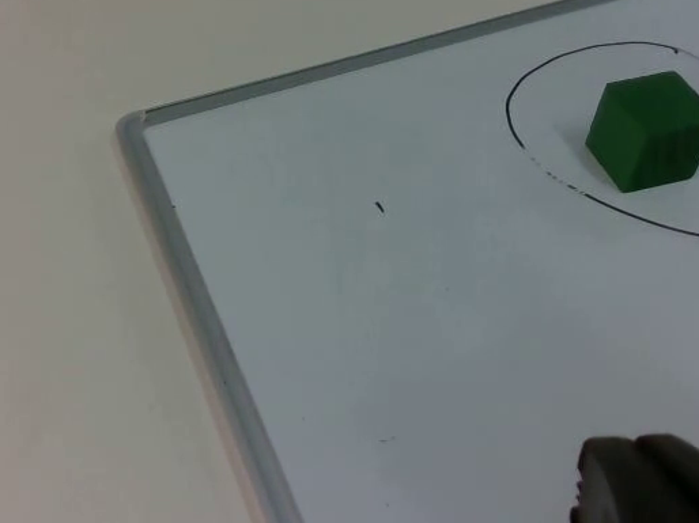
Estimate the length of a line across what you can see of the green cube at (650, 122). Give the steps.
Actual span ≈ 6.6 cm
Edge pixels: (642, 78), (663, 183)
Span in pixels = √((663 - 642)² + (183 - 78)²) = 107 px
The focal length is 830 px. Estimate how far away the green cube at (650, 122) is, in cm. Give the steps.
Distance = focal length × actual span / span in pixels = 830 × 6.6 / 107 = 51.2 cm
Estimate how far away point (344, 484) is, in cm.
40.3
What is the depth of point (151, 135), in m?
0.576
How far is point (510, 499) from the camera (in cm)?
39.7
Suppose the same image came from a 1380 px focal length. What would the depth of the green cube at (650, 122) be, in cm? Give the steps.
Distance = focal length × actual span / span in pixels = 1380 × 6.6 / 107 = 85.1 cm
